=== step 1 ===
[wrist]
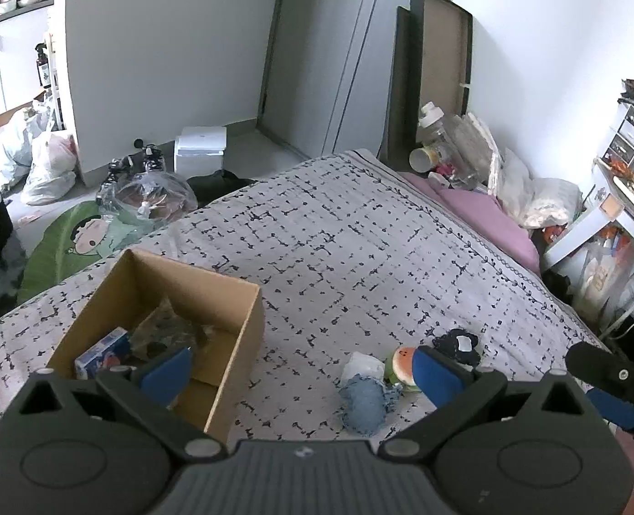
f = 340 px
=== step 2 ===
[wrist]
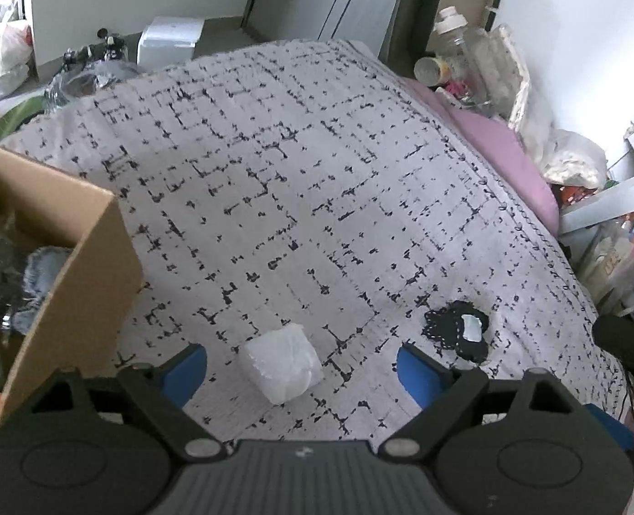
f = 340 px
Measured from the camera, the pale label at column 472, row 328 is twenty-six centimetres away.
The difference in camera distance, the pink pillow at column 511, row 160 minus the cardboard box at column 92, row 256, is thirty-four centimetres.
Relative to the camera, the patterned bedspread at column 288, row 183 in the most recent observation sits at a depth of twenty-nine centimetres.
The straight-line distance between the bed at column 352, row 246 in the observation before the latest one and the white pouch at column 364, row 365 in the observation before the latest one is twenty-one centimetres.
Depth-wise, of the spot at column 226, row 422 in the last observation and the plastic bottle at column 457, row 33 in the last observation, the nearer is the spot at column 226, row 422 in the last observation.
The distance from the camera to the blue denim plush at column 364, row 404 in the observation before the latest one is thirty-one centimetres.
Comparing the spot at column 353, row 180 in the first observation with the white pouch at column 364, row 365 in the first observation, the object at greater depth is the spot at column 353, row 180 in the first observation.
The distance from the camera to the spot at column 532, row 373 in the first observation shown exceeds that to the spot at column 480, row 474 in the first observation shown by thirty-five centimetres.
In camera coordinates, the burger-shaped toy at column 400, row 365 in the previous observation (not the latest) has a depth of thirty-five centimetres.
